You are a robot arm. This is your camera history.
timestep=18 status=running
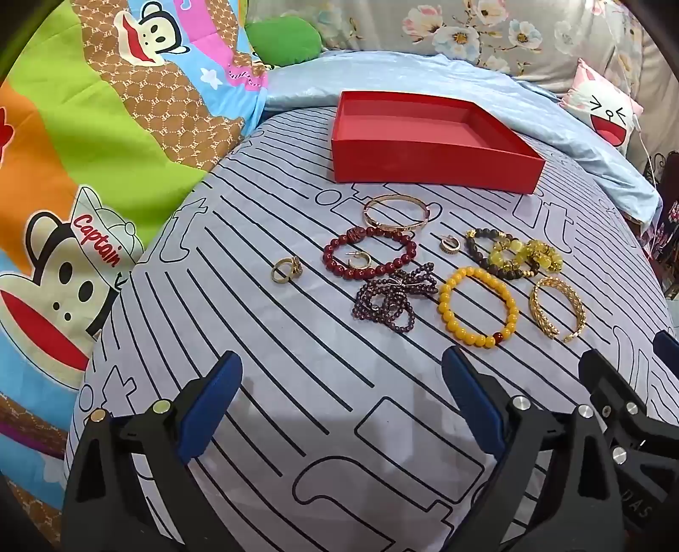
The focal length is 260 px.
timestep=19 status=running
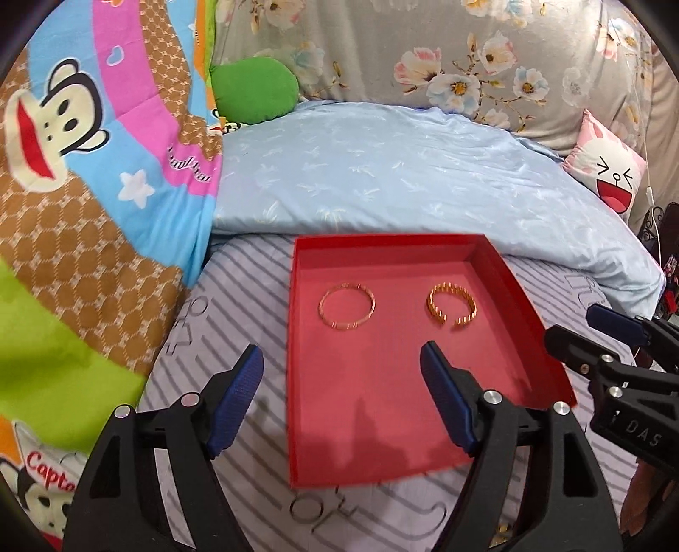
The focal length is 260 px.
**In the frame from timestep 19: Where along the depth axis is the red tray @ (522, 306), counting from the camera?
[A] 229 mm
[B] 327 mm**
[A]

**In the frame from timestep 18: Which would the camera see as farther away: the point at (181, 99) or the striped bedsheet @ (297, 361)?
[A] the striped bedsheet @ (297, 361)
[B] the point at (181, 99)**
[B]

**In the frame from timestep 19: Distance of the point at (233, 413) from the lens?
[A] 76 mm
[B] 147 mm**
[A]

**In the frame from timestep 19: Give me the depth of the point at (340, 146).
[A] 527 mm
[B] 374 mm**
[A]

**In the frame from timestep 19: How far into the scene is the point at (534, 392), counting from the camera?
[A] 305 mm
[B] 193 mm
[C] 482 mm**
[B]

